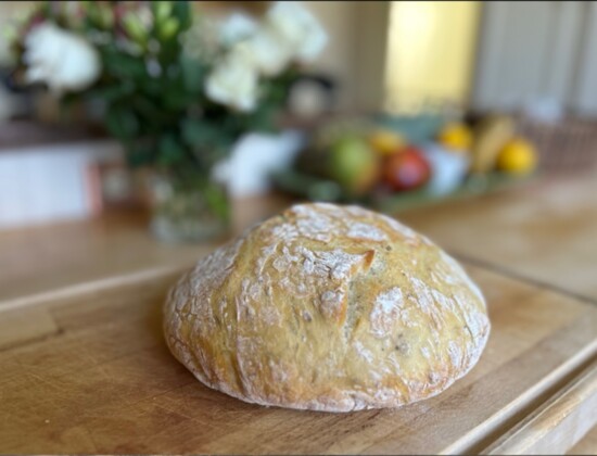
Taking depth into account, the glass vase located at (188,206) and the red apple located at (406,169) are 32.8 centimeters apart.
The lemon located at (517,156) measures 6.6 centimeters across.
The red apple located at (406,169) has a depth from the camera of 117.2 centimeters.
The width of the green apple located at (354,164) is 8.5 centimeters.
The real-world width of the glass vase is close to 11.1 centimeters.
The width across the red apple located at (406,169) works out to 6.7 centimeters.
